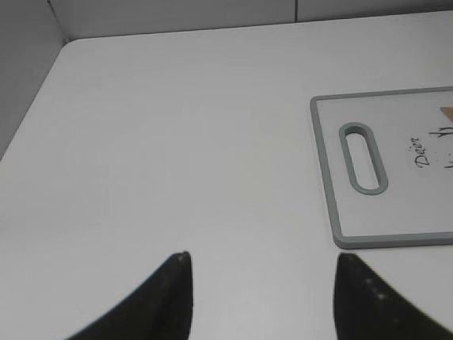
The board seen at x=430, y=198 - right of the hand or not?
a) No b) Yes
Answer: b)
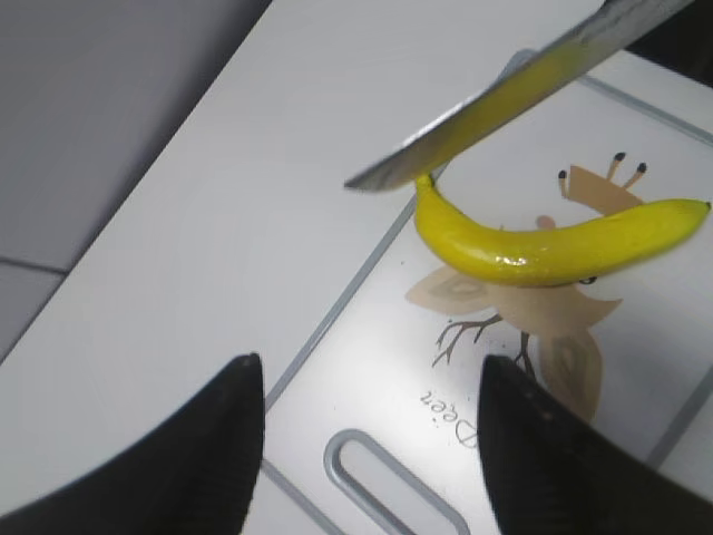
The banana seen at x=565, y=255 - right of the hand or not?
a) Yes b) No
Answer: a)
